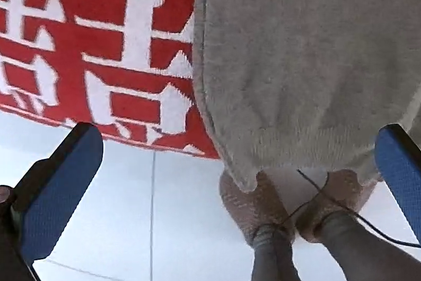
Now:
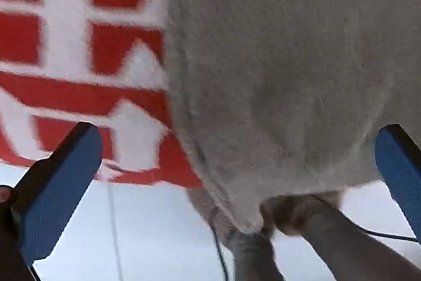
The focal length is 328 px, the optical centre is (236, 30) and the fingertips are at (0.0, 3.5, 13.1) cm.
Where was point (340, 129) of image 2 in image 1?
[302, 107]
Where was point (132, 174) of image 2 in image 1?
[169, 136]
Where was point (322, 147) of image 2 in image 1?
[293, 118]
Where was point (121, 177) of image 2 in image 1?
[162, 139]
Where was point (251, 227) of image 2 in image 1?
[246, 186]
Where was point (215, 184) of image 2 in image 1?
[220, 144]
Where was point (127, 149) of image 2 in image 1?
[168, 117]
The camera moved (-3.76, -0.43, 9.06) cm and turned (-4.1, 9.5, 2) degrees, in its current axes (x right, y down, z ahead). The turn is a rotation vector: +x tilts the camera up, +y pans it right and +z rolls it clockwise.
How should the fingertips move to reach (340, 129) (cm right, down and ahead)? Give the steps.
Match in image 1: (302, 107)
Lens distortion: large, but it has little effect on this depth
Corrected for the turn = (302, 107) rotated by (4.1, -9.5, -2) degrees = (248, 80)
Shift in x = 248 - 340 = -92 px
Pixels from centre = 248 - 236 = 12 px
Depth = (focal length · move right - pixels from centre · move ahead) / shift = (328 · (-3.76) - 12 · 9.06) / (-92) = (-1233.28 - 108.72) / (-92) = -1342 / (-92) = 14.6 cm
Right of the camera ≈ 4.9 cm
Down from the camera ≈ 4.7 cm
Offset = (right, down, depth) - fingertips = (4.9, 4.7, 14.6) - (0.0, 3.5, 13.1) = (4.9, 1.2, 1.5) cm
Between the fingers? maybe
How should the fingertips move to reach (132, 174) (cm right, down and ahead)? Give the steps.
Match in image 1: (169, 136)
Lens distortion: too large to triangulate
Depth ≈ 15.5 cm
Right of the camera ≈ -5.5 cm
Down from the camera ≈ 7.6 cm
Offset = (right, down, depth) - fingertips = (-5.5, 7.6, 15.5) - (0.0, 3.5, 13.1) = (-5.5, 4.1, 2.4) cm
Between the fingers? no
